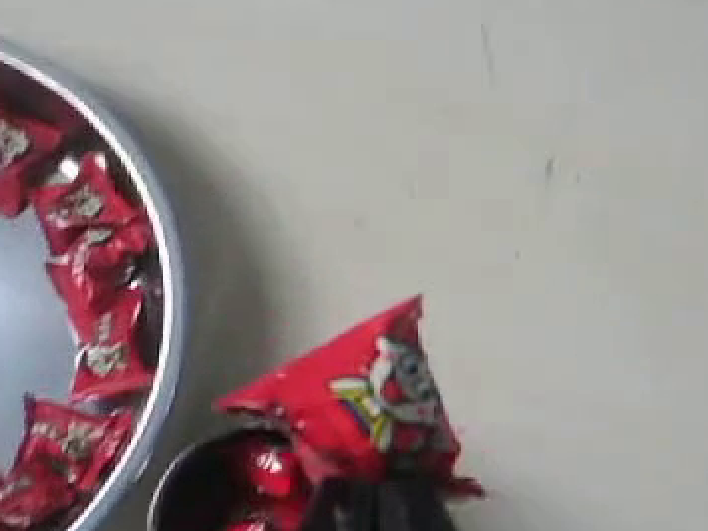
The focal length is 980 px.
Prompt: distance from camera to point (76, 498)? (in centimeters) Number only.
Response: 35.7

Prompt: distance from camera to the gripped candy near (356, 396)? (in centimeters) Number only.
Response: 11.9

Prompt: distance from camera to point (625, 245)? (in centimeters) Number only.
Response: 39.1

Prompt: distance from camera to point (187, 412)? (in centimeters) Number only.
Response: 37.9

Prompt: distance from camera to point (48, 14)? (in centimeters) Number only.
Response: 41.7

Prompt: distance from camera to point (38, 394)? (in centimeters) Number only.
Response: 37.8

